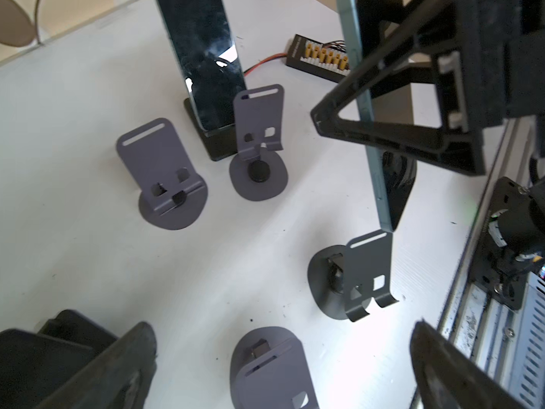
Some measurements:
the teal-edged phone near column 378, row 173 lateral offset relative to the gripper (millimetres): right by 53
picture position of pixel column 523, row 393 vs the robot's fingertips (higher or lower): lower
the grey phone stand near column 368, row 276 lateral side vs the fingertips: right
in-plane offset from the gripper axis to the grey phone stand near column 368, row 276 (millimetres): right by 86 / down by 103
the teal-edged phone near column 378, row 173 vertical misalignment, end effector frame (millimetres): up by 30
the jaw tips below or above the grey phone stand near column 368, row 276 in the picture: below
